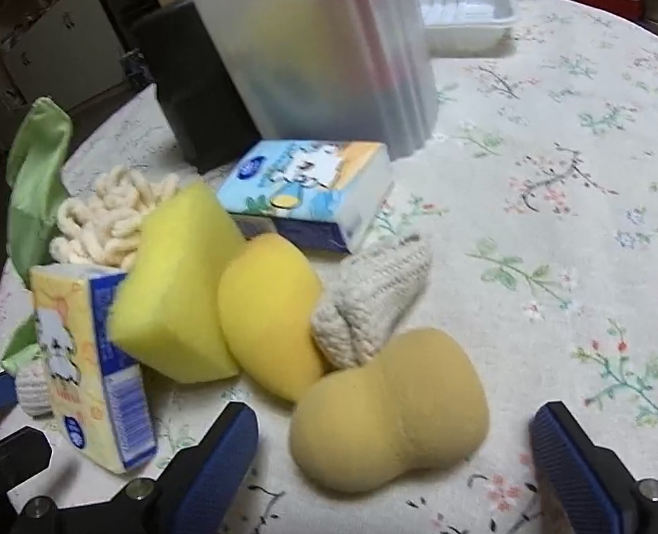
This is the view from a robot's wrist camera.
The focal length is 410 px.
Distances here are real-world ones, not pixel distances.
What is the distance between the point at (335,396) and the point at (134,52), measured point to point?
approximately 285 cm

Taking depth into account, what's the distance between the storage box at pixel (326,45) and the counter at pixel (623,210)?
approximately 16 cm

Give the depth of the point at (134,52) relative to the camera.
approximately 218 cm

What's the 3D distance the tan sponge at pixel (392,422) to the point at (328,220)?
approximately 9 cm

